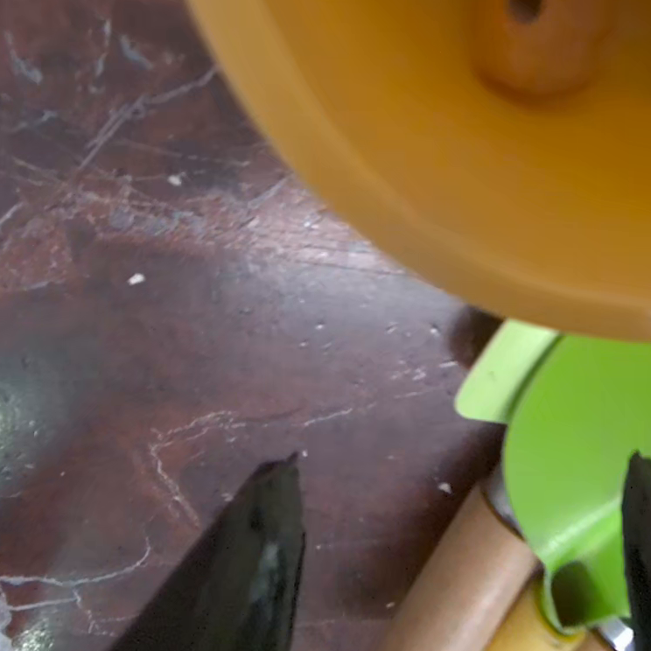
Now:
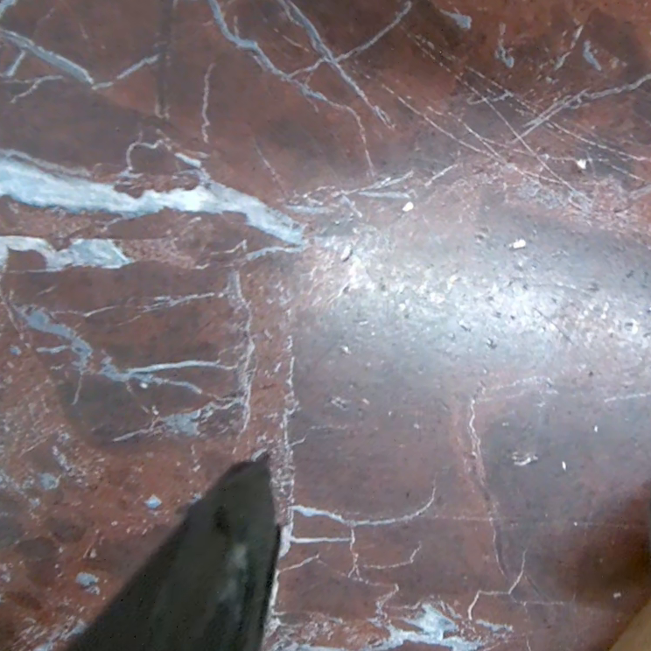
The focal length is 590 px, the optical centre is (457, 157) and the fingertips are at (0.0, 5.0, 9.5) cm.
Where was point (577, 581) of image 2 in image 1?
[341, 598]
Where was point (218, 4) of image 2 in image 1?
out of view
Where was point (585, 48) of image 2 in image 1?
[124, 45]
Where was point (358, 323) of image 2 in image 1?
out of view
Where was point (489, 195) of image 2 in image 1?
[76, 231]
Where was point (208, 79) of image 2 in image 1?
out of view
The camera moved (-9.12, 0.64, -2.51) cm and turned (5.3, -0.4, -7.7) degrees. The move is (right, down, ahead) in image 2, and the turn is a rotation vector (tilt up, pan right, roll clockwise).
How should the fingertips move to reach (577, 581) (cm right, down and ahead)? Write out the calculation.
Match in image 1: (341, 598)
Lens distortion: small
With the camera's turn undone = (341, 598) rotated by (-5.3, 0.4, 7.7) degrees = (270, 667)
Shift in x = 270 - 577 = -307 px
Pixels from centre = 270 - 457 = -187 px
Depth = (focal length · move right - pixels from centre · move ahead) / shift = (590 · (-9.12) - (-187) · (-2.51)) / (-307) = (-5380.8 - 469.37) / (-307) = -5850.17 / (-307) = 19.1 cm
Right of the camera ≈ 3.9 cm
Down from the camera ≈ 12.9 cm
Offset = (right, down, depth) - fingertips = (3.9, 12.9, 19.1) - (0.0, 5.0, 9.5) = (3.9, 7.9, 9.6) cm
Between the fingers? no
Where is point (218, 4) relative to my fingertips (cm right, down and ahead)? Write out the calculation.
Match in image 1: out of view, so can't triangulate
Estimated depth ≈ 13.4 cm
Right of the camera ≈ -5.5 cm
Down from the camera ≈ -3.2 cm
Offset = (right, down, depth) - fingertips = (-5.5, -3.2, 13.4) - (0.0, 5.0, 9.5) = (-5.5, -8.2, 3.9) cm
Between the fingers? no
